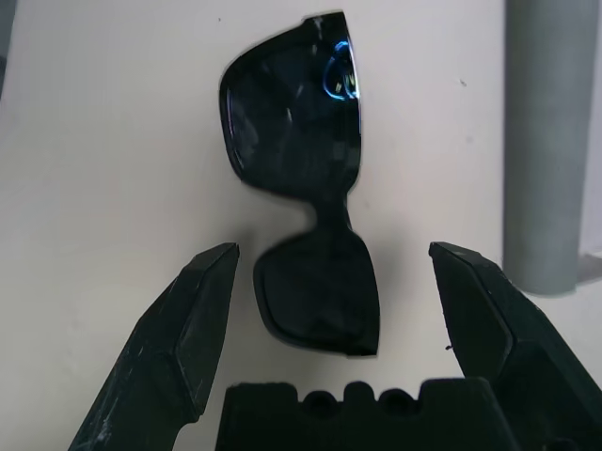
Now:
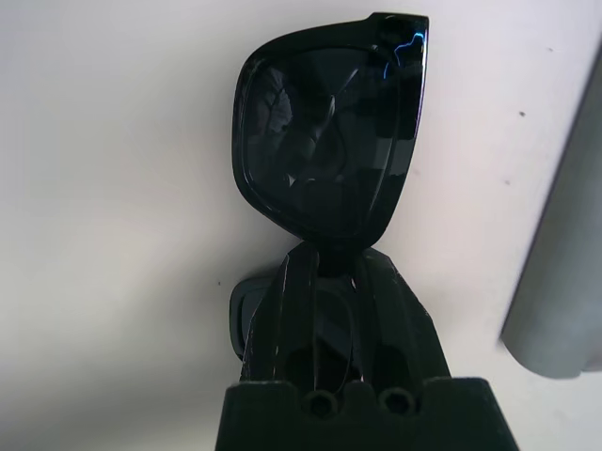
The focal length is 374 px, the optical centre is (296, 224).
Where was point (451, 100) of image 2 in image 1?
[407, 82]
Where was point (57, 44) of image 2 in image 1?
[111, 97]
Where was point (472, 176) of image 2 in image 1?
[439, 139]
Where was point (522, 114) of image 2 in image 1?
[463, 83]
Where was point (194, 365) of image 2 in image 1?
[247, 353]
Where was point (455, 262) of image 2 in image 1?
[446, 215]
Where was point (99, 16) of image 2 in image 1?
[138, 71]
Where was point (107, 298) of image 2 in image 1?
hidden
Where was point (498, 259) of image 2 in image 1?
[481, 206]
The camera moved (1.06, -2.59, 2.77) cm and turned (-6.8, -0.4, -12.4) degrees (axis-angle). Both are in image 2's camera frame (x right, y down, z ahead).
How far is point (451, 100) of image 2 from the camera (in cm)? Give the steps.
Match in image 1: (407, 82)
Lens distortion: small
Without the rotation = (407, 82) rotated by (6.8, 0.4, 12.4) degrees = (450, 58)
Disparity in y = 58 - 100 = -42 px
Pixels from centre = 58 - 224 = -166 px
Depth = (focal length · move down - pixels from centre · move ahead) / disparity = (374 · (-2.59) - (-166) · 2.77) / (-42) = (-968.66 - (-459.82)) / (-42) = -508.84 / (-42) = 12.1 cm
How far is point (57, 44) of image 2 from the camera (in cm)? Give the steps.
Match in image 1: (111, 97)
Lens distortion: small
Without the rotation = (111, 97) rotated by (6.8, 0.4, 12.4) degrees = (142, 7)
Disparity in x = 142 - 57 = 85 px
Pixels from centre = 142 - 296 = -154 px
Depth = (focal length · move right - pixels from centre · move ahead) / disparity = (374 · 1.06 - (-154) · 2.77) / 85 = (396.44 - (-426.58)) / 85 = 823.02 / 85 = 9.7 cm
